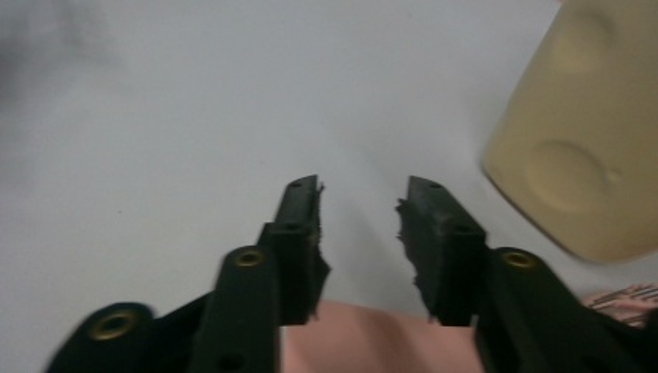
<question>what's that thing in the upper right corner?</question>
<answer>It's a beige, smooth-looking object with rounded corners and shallow round dimples, but I can't tell exactly what it is.</answer>
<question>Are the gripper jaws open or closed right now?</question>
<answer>Open, with a clear gap between them.</answer>
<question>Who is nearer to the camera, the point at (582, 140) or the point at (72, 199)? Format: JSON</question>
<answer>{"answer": "point at (582, 140)"}</answer>
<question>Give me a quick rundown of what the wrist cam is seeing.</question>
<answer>A dark two-finger gripper reaches in from the bottom over a plain pale surface. A beige object with round dimples sits at the right, and something flat and pink shows along the bottom edge. There's also a blurry grey patch at the upper left.</answer>
